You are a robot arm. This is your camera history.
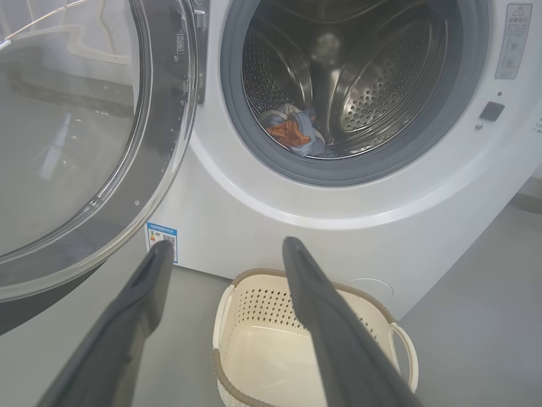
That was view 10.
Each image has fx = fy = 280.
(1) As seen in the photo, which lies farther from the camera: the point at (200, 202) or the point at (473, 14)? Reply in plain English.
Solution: It would be the point at (200, 202).
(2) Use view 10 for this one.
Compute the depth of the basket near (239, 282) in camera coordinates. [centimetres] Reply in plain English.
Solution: I'd estimate 44.6 cm.
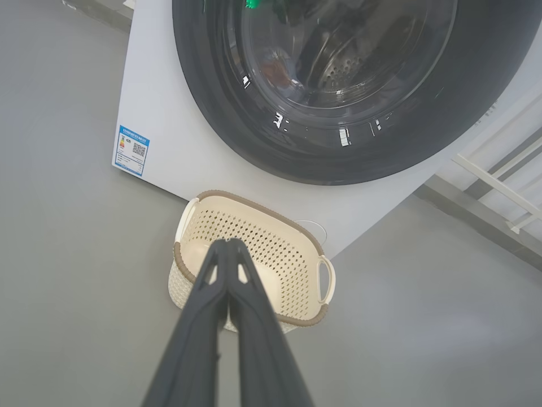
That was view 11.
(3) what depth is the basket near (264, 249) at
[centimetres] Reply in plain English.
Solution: I'd say 60.4 cm.
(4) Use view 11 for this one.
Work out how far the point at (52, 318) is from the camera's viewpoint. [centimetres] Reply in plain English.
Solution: 35.6 cm, roughly.
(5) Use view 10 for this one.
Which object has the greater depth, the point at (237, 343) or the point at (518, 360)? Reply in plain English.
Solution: My answer is the point at (518, 360).
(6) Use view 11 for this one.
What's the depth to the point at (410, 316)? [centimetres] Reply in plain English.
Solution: Depth: 76.2 cm.
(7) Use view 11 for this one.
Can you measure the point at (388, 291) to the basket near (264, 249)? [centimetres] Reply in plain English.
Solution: Estimated: 40.0 cm.
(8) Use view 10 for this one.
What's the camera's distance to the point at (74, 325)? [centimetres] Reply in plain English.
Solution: The camera is 44.5 cm from the point at (74, 325).
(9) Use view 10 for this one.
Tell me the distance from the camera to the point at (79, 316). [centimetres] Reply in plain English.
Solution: Approximately 45.8 cm.
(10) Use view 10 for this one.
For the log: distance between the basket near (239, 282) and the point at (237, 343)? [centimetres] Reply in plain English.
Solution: Estimated: 12.8 cm.
